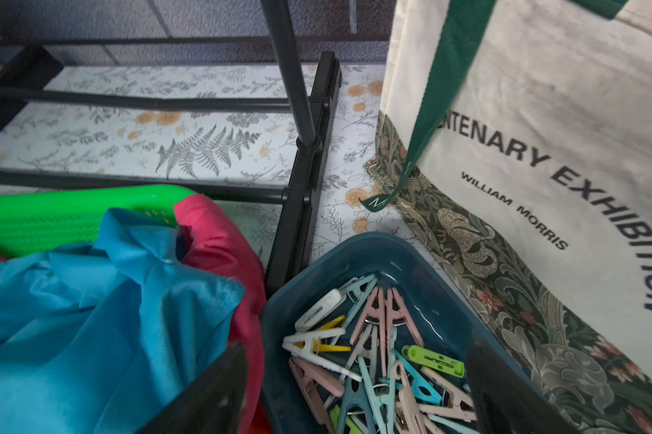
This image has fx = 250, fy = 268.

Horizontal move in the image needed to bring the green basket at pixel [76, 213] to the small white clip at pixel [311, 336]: right.
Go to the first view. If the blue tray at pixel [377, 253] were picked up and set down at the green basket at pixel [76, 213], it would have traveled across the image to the left.
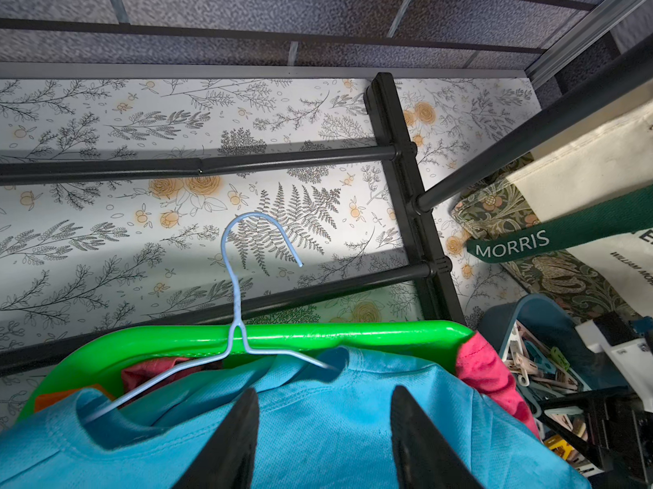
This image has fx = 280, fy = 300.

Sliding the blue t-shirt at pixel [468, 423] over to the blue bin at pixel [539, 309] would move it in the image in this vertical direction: up.
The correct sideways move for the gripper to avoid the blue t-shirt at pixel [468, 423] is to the left.
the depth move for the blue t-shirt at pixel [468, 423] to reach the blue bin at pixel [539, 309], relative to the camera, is farther
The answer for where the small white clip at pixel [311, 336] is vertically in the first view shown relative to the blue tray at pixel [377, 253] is down.
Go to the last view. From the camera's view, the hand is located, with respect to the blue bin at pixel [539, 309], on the left.
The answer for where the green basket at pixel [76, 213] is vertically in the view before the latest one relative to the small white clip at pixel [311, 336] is up.
